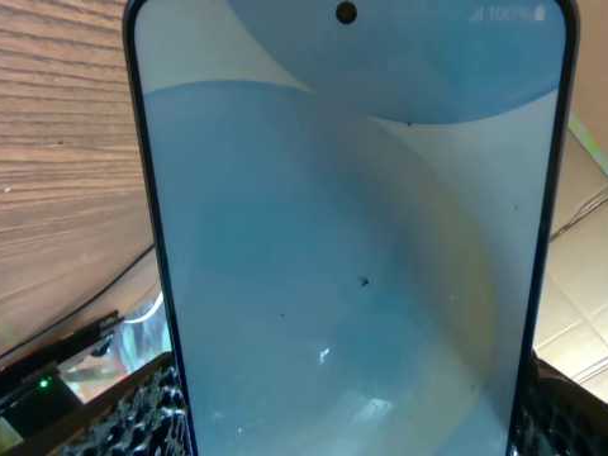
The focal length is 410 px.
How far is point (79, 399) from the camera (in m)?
0.494
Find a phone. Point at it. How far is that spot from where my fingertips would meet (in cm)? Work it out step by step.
Where the fingertips would meet: pixel (354, 374), depth ≈ 9.5 cm
Phone: pixel (352, 120), depth ≈ 6.4 cm
Forward = object depth - fingertip depth = 6.4 - 9.5 = -3.1 cm
Right of the fingertips ≈ 0.0 cm
Down from the fingertips ≈ -5.1 cm
Total distance = sqrt(forward^2 + right^2 + down^2) = sqrt((-3.1)^2 + 0.0^2 + (-5.1)^2) = 6.0 cm
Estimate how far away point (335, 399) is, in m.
0.083
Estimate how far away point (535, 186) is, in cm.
6.7
